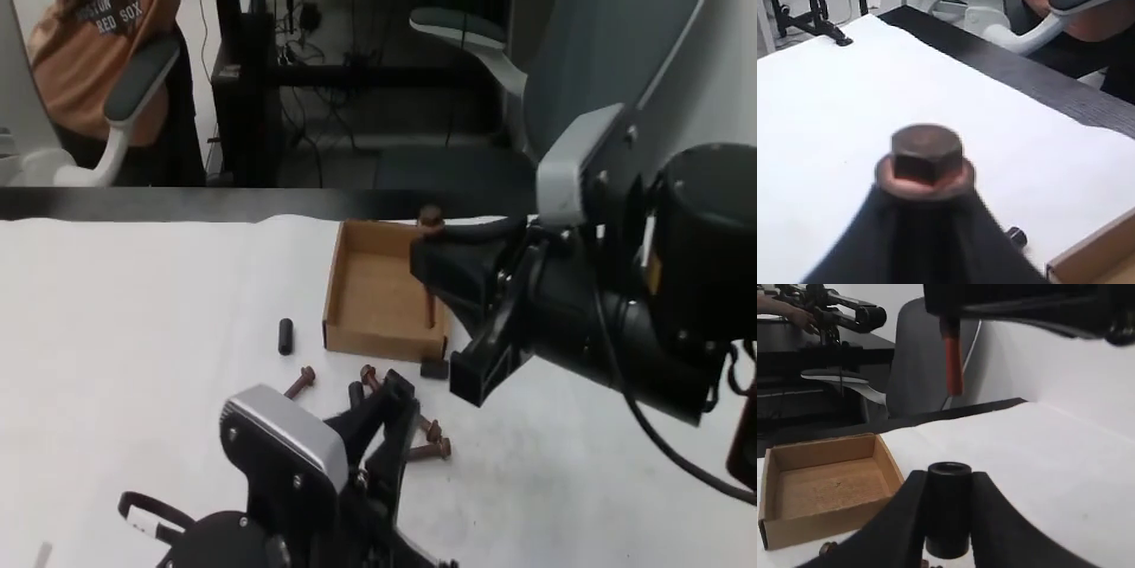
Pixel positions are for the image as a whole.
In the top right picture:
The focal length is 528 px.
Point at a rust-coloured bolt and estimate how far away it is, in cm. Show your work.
Pixel: (927, 159)
Endpoints: (891, 148), (963, 158)
Apparent size = sqrt((963 - 891)^2 + (158 - 148)^2) = 73 px
True size ≈ 1.5 cm
Depth = focal length * true size / apparent size = 528 * 1.5 / 73 = 10.8 cm
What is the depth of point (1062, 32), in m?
1.256
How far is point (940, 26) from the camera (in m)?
0.820
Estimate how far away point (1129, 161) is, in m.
0.513
